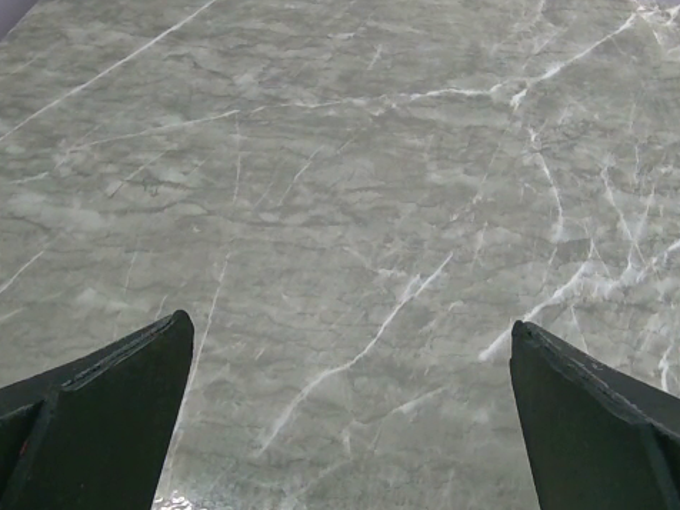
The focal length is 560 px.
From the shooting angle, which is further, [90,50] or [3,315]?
[90,50]

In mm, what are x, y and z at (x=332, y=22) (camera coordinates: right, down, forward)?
(-5, -159, 384)

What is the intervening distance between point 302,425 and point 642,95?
0.305m

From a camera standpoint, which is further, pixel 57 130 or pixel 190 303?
pixel 57 130

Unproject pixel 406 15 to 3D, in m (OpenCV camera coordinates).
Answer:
(0.047, -0.169, 0.393)

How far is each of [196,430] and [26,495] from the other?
14.5 cm

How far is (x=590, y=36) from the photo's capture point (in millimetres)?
392

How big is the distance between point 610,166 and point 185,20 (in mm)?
285

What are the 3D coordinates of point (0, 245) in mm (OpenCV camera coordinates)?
(-159, -5, 269)

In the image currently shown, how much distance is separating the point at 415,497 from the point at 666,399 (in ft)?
0.462

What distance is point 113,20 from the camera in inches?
14.64

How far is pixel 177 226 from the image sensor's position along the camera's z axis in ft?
0.916

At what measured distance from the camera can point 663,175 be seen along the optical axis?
1.032ft

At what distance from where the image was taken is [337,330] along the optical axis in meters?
0.249

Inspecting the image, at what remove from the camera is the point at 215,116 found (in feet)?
1.065

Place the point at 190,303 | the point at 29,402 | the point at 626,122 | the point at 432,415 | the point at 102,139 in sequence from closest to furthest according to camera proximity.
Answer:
the point at 29,402 < the point at 432,415 < the point at 190,303 < the point at 102,139 < the point at 626,122

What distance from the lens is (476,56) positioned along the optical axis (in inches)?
14.57

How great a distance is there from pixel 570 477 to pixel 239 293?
182mm

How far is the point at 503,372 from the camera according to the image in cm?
24.1

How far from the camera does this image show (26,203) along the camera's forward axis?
28.3cm

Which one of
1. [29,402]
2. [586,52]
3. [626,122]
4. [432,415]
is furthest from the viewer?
[586,52]

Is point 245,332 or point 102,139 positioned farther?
point 102,139

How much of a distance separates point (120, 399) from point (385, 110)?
0.857ft
